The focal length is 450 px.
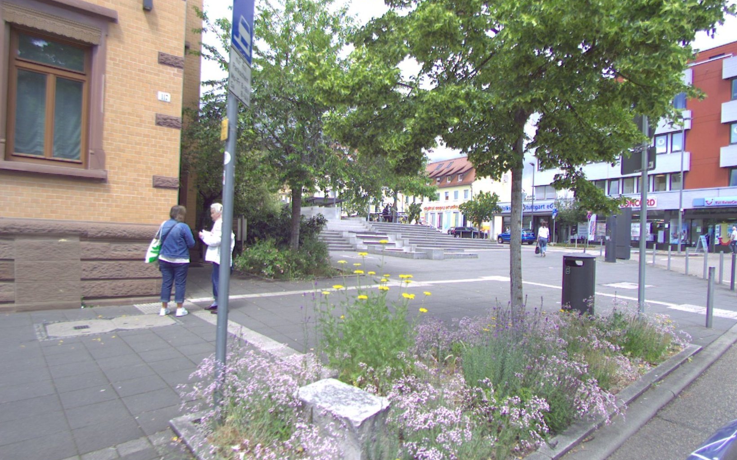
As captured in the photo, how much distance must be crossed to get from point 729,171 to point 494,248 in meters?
26.2

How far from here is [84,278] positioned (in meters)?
7.02

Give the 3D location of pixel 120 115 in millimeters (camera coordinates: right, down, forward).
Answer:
(-4221, -1879, 7425)

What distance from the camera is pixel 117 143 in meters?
7.38

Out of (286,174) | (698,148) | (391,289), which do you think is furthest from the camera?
(698,148)

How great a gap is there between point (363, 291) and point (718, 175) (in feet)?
141

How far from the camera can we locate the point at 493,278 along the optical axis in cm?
1216

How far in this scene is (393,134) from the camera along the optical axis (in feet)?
13.4

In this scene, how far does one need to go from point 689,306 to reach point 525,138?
19.7 feet

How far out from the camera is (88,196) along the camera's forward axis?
7.12 meters

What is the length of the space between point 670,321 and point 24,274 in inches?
400

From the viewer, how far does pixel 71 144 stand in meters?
7.27

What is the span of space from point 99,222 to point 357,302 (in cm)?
452

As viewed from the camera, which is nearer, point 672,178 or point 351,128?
point 351,128

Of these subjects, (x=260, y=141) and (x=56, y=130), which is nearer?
(x=56, y=130)

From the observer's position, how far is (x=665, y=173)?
45.5 meters

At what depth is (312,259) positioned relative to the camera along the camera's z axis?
11.0 meters

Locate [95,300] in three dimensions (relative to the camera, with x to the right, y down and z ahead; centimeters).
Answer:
(-443, 111, 705)

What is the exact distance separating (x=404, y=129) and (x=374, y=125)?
29 centimetres

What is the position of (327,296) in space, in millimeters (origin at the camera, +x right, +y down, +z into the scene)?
(-777, 1224, 8489)

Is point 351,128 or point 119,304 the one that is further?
point 119,304

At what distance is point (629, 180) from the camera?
46493 mm

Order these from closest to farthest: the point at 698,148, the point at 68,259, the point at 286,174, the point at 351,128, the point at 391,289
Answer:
1. the point at 351,128
2. the point at 68,259
3. the point at 391,289
4. the point at 286,174
5. the point at 698,148
